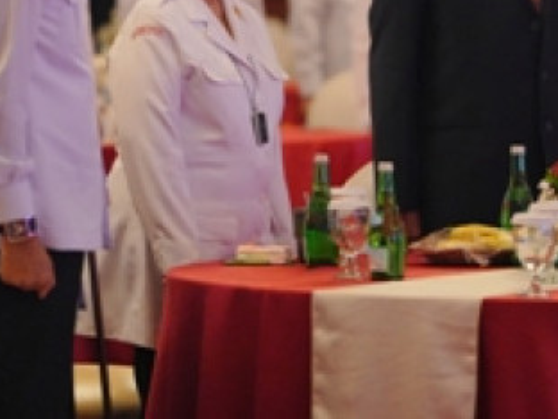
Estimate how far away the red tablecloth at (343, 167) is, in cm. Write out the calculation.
Opposite edges: (282, 160), (370, 160)
True size ≈ 26.2 cm
Apparent size = 370 − 282 = 88 px
Focal length ≈ 5100 px
Depth = focal length × true size ÷ apparent size = 5100 × 26.2 ÷ 88 = 1518.4 cm
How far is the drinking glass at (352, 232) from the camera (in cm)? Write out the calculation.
Opposite edges: (350, 195), (350, 280)
True size ≈ 15.8 cm
Apparent size = 280 − 195 = 85 px
Depth = focal length × true size ÷ apparent size = 5100 × 15.8 ÷ 85 = 948.0 cm
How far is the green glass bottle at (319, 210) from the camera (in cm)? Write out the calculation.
Opposite edges: (316, 154), (321, 265)
True size ≈ 21.7 cm
Apparent size = √((321 − 316)² + (265 − 154)²) = 111 px
Depth = focal length × true size ÷ apparent size = 5100 × 21.7 ÷ 111 = 997.0 cm
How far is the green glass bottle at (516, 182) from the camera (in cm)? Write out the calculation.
Opposite edges: (520, 144), (508, 230)
True size ≈ 17.1 cm
Apparent size = √((520 − 508)² + (230 − 144)²) = 87 px
Depth = focal length × true size ÷ apparent size = 5100 × 17.1 ÷ 87 = 1002.4 cm
